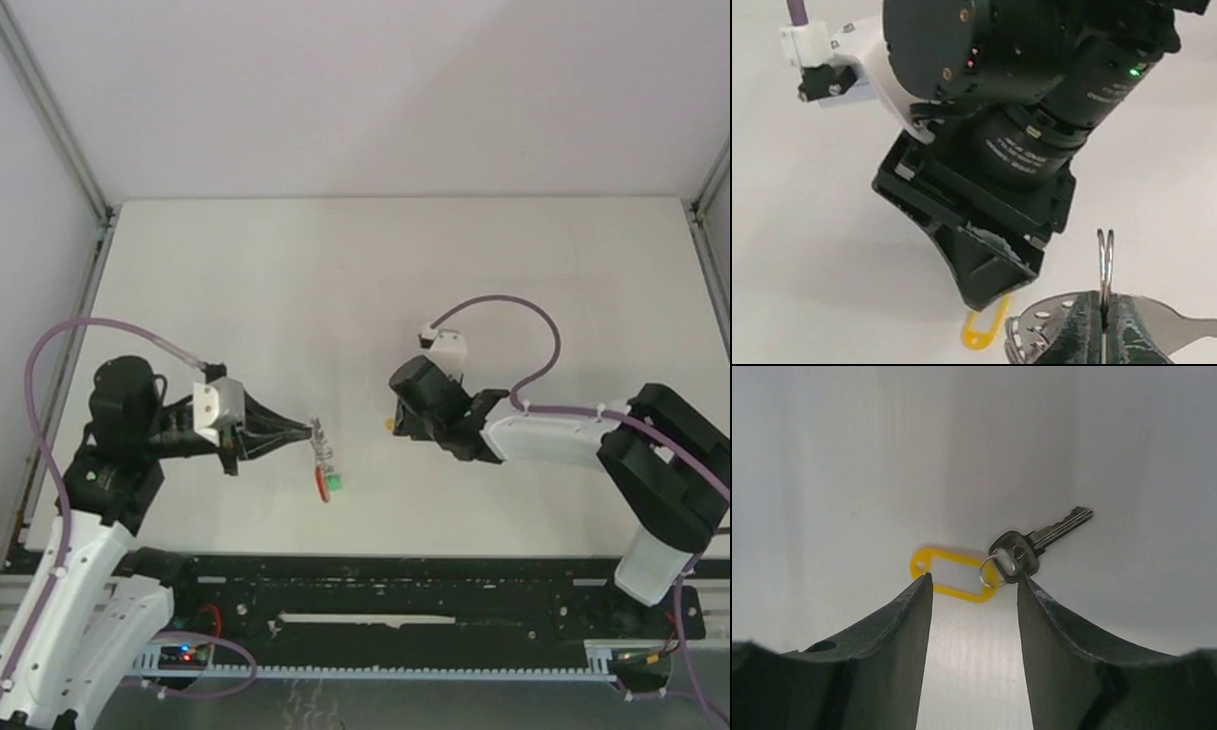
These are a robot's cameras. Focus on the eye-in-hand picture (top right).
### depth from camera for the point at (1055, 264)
It's roughly 44.1 cm from the lens.

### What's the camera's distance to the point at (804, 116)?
Roughly 61.7 cm from the viewpoint.

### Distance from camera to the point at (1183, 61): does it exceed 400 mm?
yes

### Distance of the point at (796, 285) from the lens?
Approximately 49.3 cm.

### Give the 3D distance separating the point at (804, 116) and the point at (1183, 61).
Somewhere around 34.7 cm.

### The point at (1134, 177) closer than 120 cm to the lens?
yes

